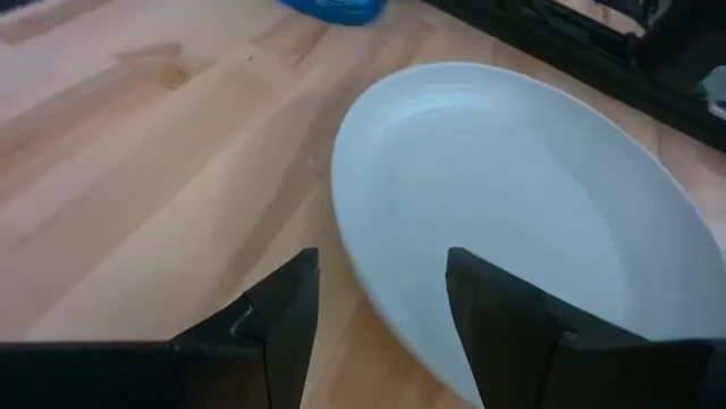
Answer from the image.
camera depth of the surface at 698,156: 25.9 cm
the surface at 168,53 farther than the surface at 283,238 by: 4.5 cm
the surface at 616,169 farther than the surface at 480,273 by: 12.0 cm
